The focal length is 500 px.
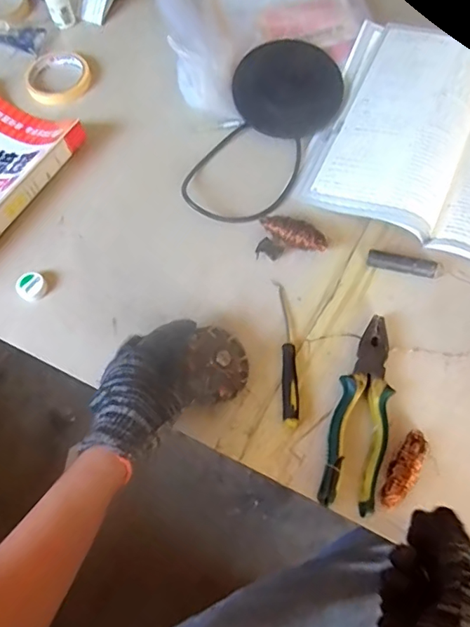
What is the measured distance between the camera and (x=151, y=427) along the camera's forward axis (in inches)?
16.45

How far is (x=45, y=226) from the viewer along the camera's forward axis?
24.03 inches

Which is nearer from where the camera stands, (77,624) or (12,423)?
(77,624)

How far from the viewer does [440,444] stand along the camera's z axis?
48.7cm

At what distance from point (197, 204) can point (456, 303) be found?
314mm

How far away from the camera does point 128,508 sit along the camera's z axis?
0.88 m

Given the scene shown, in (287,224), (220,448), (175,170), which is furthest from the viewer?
(175,170)

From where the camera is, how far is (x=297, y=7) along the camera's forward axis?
2.366 feet

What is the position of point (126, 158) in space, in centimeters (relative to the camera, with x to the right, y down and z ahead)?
(-14.0, -20.0, 65.0)

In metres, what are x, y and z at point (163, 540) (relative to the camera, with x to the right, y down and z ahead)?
(-0.122, 0.384, 0.853)

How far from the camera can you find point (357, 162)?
609 mm

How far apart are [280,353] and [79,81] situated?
483 millimetres

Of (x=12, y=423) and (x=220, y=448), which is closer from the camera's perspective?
(x=220, y=448)

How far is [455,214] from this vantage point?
0.58 meters

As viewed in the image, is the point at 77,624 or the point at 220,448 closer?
the point at 220,448

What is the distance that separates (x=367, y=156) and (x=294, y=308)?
0.21 meters

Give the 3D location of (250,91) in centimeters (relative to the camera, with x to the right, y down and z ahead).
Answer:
(2.0, -29.1, 66.1)

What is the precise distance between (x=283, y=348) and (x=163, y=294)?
6.04 inches

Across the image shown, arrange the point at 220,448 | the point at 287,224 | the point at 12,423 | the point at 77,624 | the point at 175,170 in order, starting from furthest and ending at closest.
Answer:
1. the point at 12,423
2. the point at 77,624
3. the point at 175,170
4. the point at 287,224
5. the point at 220,448

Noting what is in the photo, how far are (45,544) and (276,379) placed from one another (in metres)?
0.25

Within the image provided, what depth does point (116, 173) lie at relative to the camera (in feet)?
2.11

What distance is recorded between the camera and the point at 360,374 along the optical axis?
1.643 ft

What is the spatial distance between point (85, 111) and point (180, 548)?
2.280 feet
